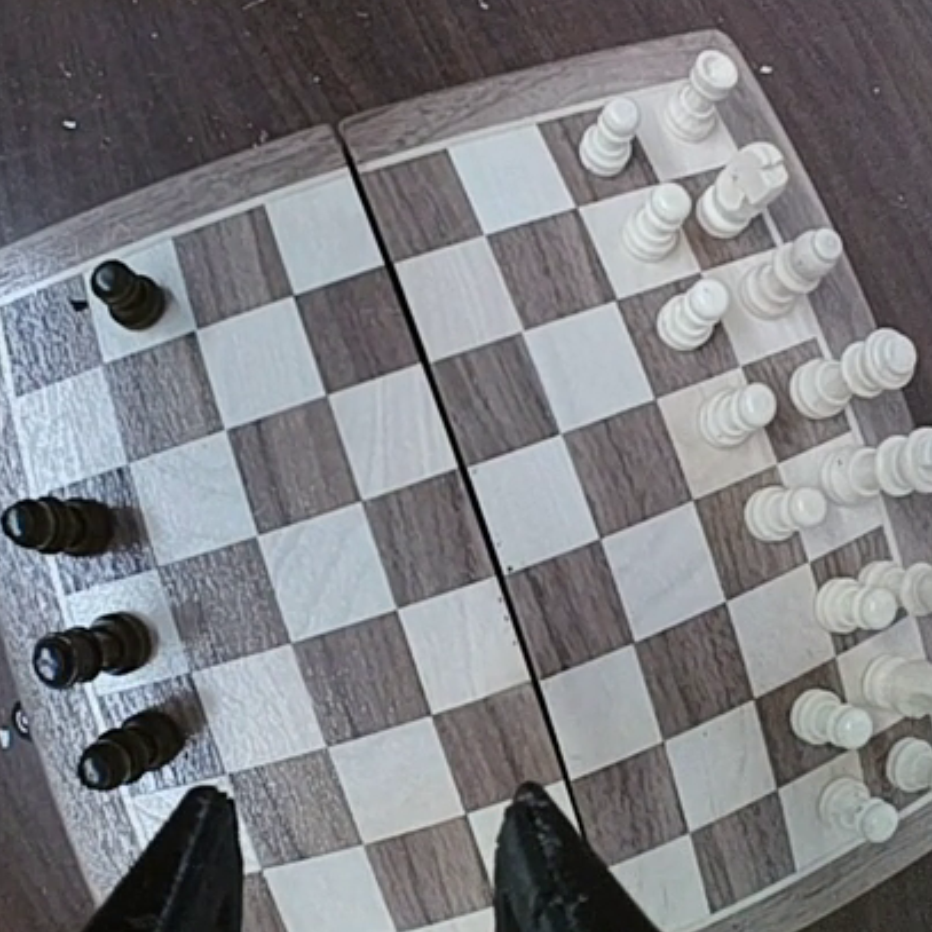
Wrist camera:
<question>Find the left/right offset of the square wooden chessboard at pixel (440, 559) relative to the tips of the gripper. No need to be exact. Reply in plain English.</question>
<answer>Probably 21 mm to the right.</answer>
<question>What's the remaining forward stroke to the square wooden chessboard at pixel (440, 559)? No need to be exact. Reply in plain English.</question>
<answer>Roughly 108 mm ahead of the tips.</answer>
